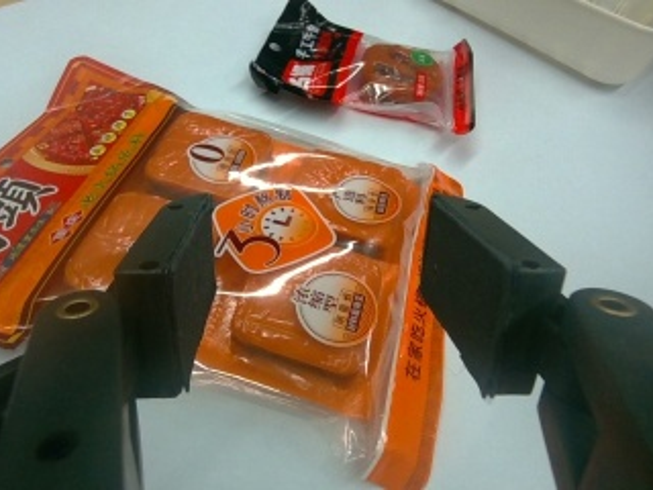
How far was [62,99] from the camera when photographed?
10.46 inches

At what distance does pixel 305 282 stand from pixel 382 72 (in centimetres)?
18.2

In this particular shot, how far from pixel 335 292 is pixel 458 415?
76 mm

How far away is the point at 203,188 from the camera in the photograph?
22.2cm

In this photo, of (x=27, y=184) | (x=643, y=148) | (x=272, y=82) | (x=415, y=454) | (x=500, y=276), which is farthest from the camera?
(x=643, y=148)

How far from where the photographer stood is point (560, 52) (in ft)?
1.224

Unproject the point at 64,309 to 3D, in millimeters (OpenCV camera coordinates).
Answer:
(-44, 11, 71)

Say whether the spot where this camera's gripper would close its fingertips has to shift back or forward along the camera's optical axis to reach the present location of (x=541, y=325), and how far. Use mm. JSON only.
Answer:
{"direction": "back", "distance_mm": 25}

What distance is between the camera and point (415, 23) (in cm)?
39.7

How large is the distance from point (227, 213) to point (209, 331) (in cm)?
6.0

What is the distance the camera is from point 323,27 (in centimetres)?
35.2

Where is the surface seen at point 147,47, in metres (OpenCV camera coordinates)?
(-0.132, -0.146, 0.317)

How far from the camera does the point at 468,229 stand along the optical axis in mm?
93

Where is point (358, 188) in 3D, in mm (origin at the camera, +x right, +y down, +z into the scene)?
(16, -30, 237)

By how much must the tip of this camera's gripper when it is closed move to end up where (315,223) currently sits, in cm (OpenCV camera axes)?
(-0.3, -0.6, 11.0)

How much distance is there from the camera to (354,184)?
9.42 inches

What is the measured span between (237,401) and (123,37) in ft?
0.933

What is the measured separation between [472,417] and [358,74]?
0.740 ft

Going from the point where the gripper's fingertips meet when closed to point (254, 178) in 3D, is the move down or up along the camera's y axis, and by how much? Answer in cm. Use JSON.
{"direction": "up", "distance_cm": 3.0}

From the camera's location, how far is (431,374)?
7.77 inches

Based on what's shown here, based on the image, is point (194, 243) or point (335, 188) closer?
point (194, 243)

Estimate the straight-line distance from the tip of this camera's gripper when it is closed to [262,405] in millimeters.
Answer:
106

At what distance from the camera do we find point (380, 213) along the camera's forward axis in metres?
0.228

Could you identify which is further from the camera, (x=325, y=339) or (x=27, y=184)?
(x=27, y=184)

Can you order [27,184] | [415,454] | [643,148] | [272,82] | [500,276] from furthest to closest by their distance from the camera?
[643,148] > [272,82] > [27,184] > [415,454] > [500,276]

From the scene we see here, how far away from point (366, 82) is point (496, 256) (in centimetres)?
24.7

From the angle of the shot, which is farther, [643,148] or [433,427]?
[643,148]
